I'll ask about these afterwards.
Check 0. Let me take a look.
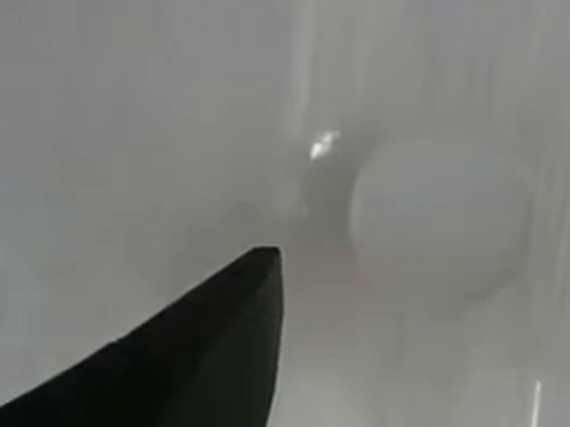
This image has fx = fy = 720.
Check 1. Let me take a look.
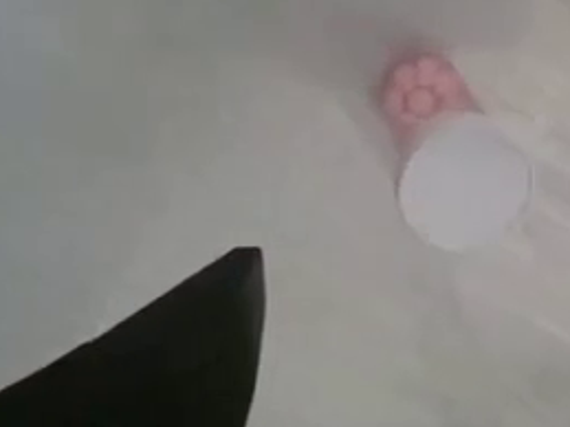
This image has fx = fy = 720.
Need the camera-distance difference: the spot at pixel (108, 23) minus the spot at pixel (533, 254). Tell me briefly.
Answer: Approximately -27 millimetres.
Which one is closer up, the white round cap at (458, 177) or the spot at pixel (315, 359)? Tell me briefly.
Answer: Closer: the white round cap at (458, 177)
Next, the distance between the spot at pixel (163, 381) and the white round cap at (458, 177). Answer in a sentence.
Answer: They're about 65 millimetres apart.
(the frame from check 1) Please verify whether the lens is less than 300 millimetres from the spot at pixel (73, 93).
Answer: Yes.
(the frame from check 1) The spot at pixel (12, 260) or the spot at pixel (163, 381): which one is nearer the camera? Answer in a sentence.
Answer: The spot at pixel (163, 381) is closer to the camera.
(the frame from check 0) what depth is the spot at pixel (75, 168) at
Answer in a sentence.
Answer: It's 150 millimetres away.
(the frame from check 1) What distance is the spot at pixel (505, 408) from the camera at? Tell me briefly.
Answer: 228 millimetres or so.
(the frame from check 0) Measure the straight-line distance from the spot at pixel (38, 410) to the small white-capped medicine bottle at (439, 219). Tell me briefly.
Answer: About 89 millimetres apart.
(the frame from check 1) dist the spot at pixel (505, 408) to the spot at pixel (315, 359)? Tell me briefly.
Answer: Roughly 64 millimetres.
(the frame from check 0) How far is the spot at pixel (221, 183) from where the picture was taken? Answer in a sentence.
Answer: I'd estimate 147 millimetres.
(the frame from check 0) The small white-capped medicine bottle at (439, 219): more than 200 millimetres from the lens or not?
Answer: No.
